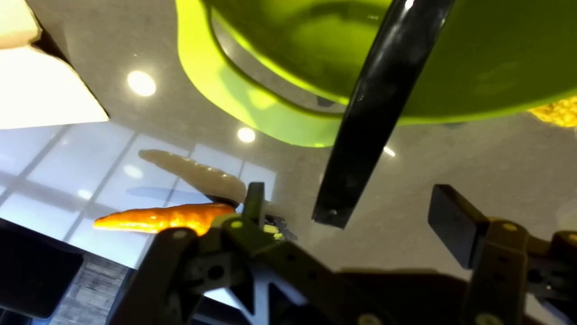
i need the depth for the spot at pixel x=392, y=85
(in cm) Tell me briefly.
10.8 cm, roughly.
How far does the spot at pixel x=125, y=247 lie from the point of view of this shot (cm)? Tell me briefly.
Approximately 48.9 cm.
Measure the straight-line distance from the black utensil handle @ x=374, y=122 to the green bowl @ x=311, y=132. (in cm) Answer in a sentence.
The distance is about 5.0 cm.
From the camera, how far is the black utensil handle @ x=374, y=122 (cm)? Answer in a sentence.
It's 11.6 cm away.
